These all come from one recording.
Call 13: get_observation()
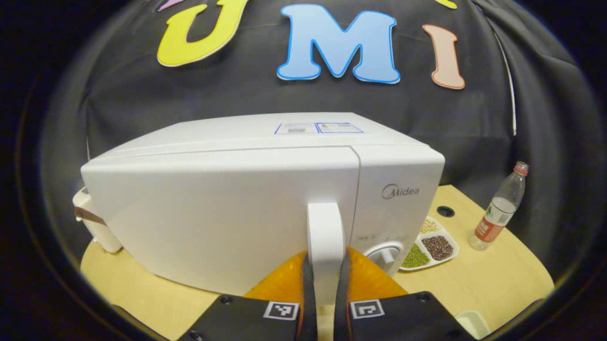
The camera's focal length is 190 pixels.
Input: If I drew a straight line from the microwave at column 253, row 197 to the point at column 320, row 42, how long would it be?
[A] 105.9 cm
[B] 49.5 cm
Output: [B] 49.5 cm
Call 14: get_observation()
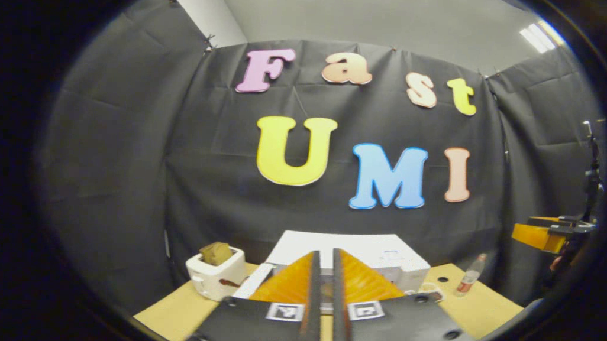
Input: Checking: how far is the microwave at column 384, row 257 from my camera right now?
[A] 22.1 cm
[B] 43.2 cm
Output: [B] 43.2 cm
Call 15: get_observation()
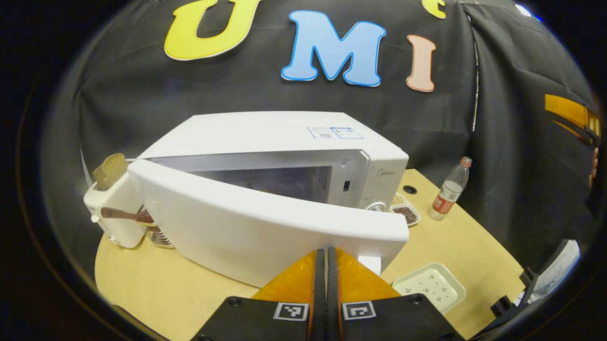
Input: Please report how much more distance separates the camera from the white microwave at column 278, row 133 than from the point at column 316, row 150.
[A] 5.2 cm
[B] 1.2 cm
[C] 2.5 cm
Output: [A] 5.2 cm
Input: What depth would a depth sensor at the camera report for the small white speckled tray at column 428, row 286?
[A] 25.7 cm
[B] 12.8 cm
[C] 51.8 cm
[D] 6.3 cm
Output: [A] 25.7 cm
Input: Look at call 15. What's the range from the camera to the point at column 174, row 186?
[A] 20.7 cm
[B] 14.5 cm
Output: [B] 14.5 cm
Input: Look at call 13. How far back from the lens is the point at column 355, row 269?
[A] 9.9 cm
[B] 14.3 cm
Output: [A] 9.9 cm
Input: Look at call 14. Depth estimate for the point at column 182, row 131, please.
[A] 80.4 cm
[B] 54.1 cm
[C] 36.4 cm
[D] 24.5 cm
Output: [A] 80.4 cm
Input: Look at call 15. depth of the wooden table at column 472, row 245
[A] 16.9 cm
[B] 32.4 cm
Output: [B] 32.4 cm
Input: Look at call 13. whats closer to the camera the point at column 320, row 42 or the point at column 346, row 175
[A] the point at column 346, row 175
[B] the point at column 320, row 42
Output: [A] the point at column 346, row 175
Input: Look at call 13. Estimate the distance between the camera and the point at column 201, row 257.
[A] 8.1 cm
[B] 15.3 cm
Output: [B] 15.3 cm
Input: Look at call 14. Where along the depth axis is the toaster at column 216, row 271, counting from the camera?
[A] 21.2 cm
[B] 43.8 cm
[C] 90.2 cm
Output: [B] 43.8 cm
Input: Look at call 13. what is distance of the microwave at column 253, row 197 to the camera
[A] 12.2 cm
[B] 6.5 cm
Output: [A] 12.2 cm
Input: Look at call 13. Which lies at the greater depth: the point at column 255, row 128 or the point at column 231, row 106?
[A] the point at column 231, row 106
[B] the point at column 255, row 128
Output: [A] the point at column 231, row 106
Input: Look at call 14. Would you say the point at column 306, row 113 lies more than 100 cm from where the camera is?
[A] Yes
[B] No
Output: [B] No
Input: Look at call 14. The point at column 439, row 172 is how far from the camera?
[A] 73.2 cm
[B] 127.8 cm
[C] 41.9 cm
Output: [A] 73.2 cm
